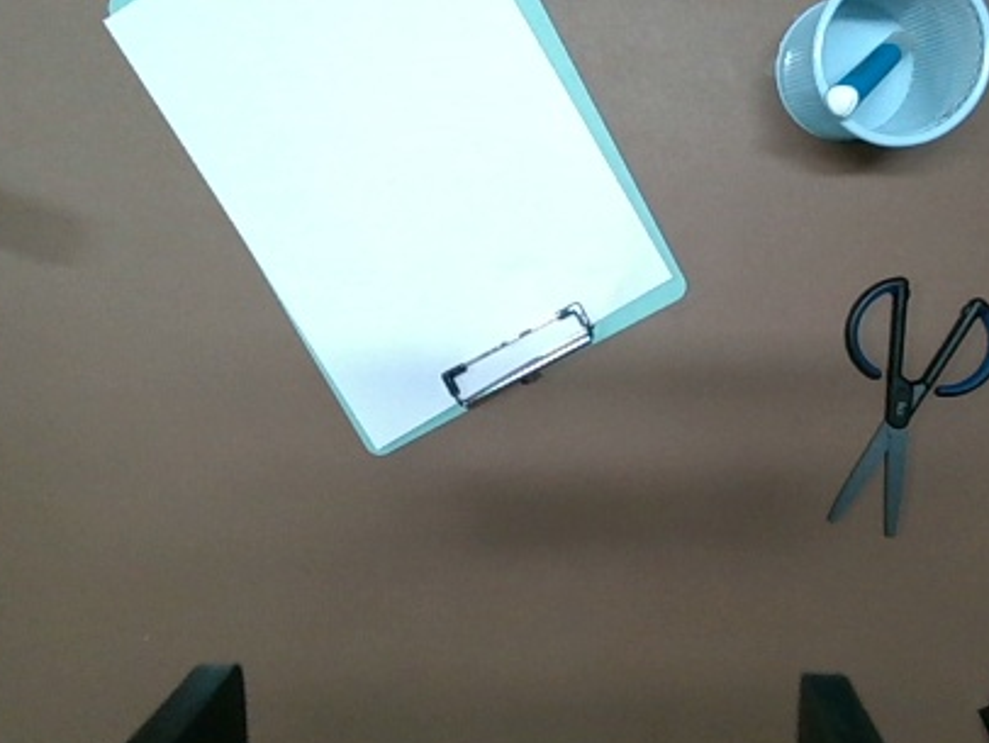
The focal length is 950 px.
To point my fingers straight at the blue marker, up or down in my image?
up
Determine the left-right offset of the blue marker from the fingertips. Measure in inches.
right 6.7 in
What forward distance along the gripper's pointing direction separates the fingertips from the blue marker? Measure in inches.
14.8 in
